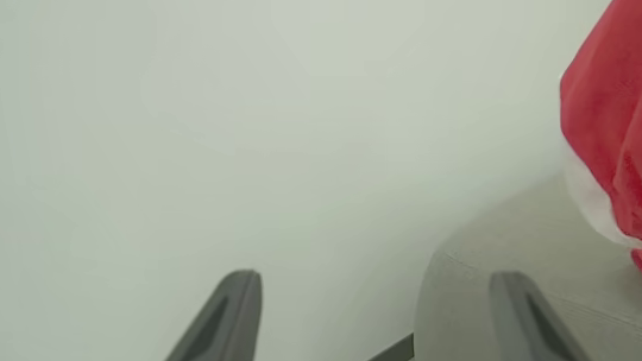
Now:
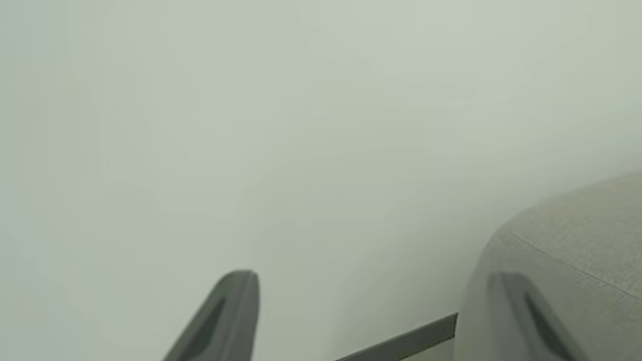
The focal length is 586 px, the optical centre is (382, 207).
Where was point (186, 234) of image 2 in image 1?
[145, 306]
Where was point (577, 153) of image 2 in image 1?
[503, 164]
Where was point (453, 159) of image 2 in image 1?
[388, 191]
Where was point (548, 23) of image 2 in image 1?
[453, 53]
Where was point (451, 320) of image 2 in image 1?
[407, 341]
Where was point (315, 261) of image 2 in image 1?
[273, 308]
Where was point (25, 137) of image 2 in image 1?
out of view
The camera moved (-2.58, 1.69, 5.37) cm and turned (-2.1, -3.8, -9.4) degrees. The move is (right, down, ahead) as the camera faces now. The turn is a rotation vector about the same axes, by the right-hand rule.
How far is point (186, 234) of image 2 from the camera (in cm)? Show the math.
Same point in image 1: (145, 306)
Lens distortion: small
With the camera's turn undone = (145, 306) rotated by (2.1, 3.8, 9.4) degrees = (179, 246)
Parallax in y = 246 - 234 = 12 px
Pixels from centre = 246 - 207 = 39 px
Depth = (focal length * move down - pixels from centre * move ahead) / parallax = (586 * 1.69 - 39 * 5.37) / 12 = (990.34 - 209.43) / 12 = 780.91 / 12 = 65.1 cm
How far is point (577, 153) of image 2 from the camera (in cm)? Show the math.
Same point in image 1: (503, 164)
Lens distortion: small
With the camera's turn undone = (503, 164) rotated by (2.1, 3.8, 9.4) degrees = (552, 166)
Parallax in x = 552 - 577 = -25 px
Pixels from centre = 552 - 382 = 170 px
Depth = (focal length * move right - pixels from centre * move ahead) / parallax = (586 * (-2.58) - 170 * 5.37) / (-25) = (-1511.88 - 912.9) / (-25) = -2424.78 / (-25) = 97.0 cm
